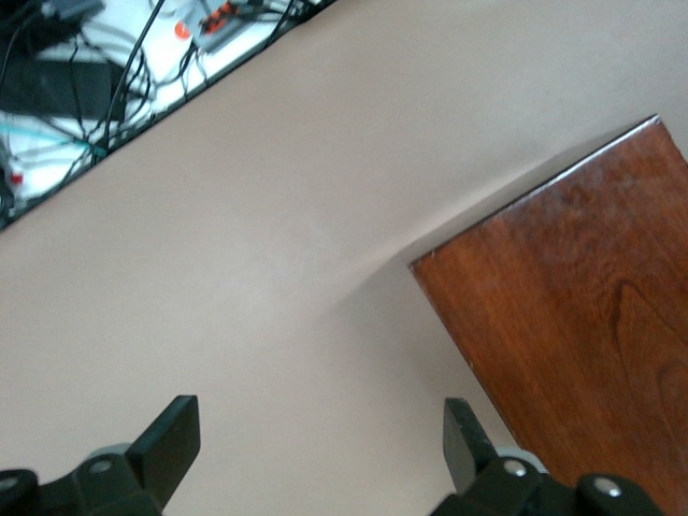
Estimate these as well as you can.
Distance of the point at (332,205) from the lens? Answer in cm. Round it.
61 centimetres
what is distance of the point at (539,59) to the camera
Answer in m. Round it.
0.57 metres
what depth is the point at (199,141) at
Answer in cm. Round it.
61 centimetres
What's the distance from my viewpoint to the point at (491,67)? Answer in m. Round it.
0.58 metres
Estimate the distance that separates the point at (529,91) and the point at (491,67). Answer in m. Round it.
0.06 metres
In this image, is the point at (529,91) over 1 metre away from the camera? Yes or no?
no
